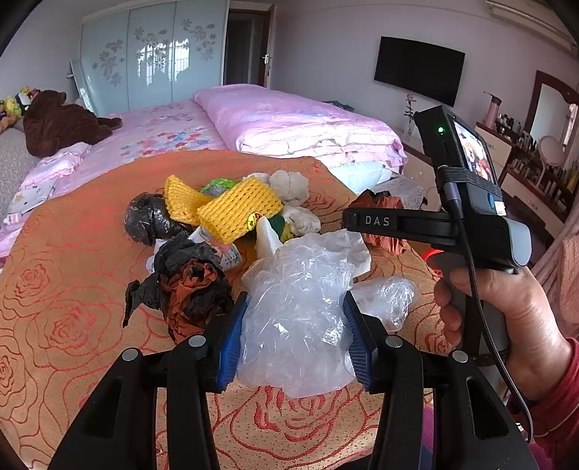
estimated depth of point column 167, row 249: 14 centimetres
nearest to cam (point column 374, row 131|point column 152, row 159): point column 152, row 159
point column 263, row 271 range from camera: 12 centimetres
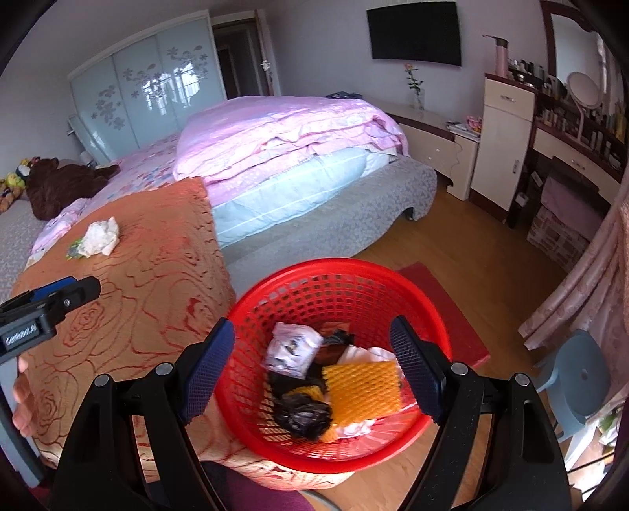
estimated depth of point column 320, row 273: 26 centimetres
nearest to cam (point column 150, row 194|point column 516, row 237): point column 150, row 194
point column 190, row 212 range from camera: 31 centimetres
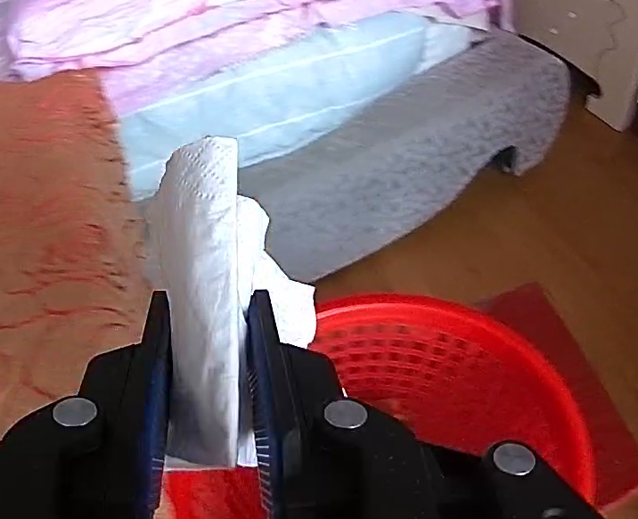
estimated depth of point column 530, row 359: 28 centimetres
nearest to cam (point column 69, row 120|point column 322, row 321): point column 322, row 321
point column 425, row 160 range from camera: 96 centimetres
